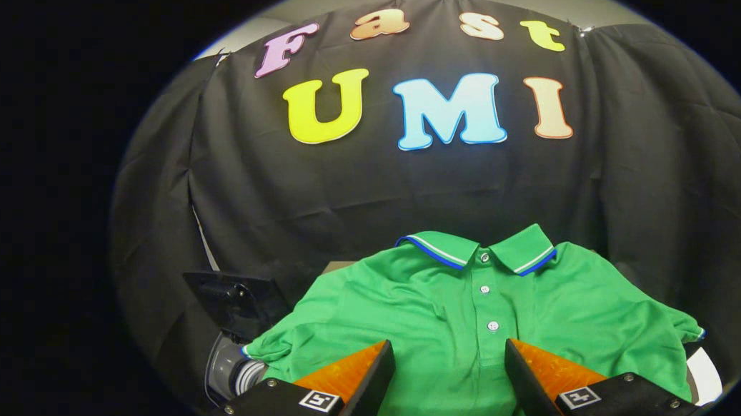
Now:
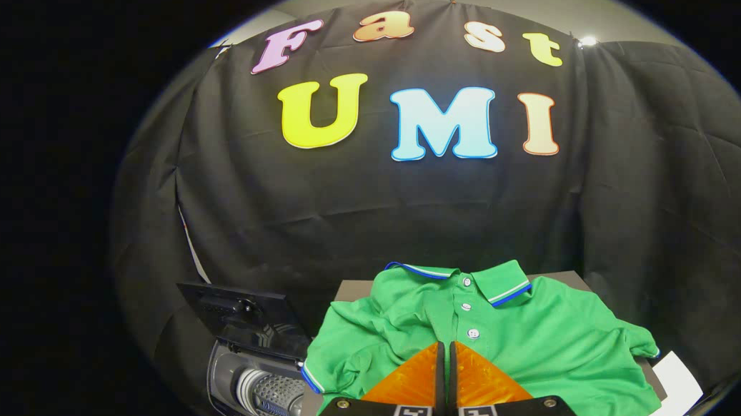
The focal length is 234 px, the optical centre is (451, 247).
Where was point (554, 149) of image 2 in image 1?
[567, 132]
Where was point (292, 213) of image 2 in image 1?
[302, 208]
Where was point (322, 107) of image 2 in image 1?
[327, 103]
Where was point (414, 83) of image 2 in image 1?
[416, 73]
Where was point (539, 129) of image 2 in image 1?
[549, 112]
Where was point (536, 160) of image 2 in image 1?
[550, 145]
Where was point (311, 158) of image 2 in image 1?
[319, 153]
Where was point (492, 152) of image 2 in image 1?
[502, 136]
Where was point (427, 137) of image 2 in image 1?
[433, 125]
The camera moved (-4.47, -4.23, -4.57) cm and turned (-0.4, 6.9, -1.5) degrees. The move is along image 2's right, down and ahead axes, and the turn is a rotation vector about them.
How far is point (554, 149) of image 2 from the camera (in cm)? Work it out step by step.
Match in image 1: (567, 132)
Lens distortion: too large to triangulate
Estimated depth ≈ 77.9 cm
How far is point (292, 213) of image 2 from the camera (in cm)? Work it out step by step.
Match in image 1: (302, 208)
Lens distortion: too large to triangulate
Estimated depth ≈ 66.8 cm
